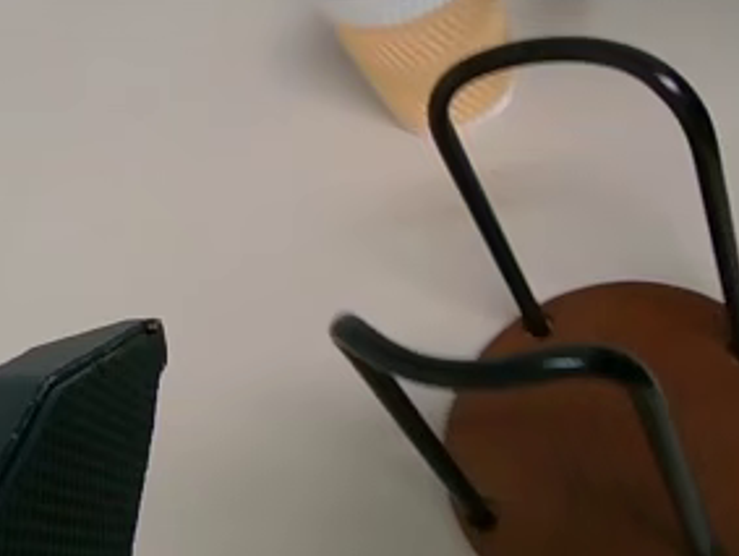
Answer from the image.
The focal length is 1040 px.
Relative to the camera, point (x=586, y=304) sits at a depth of 0.31 metres.
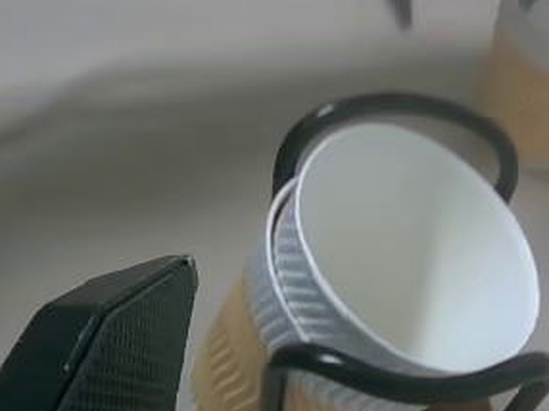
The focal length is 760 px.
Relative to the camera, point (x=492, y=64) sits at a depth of 0.34 metres.
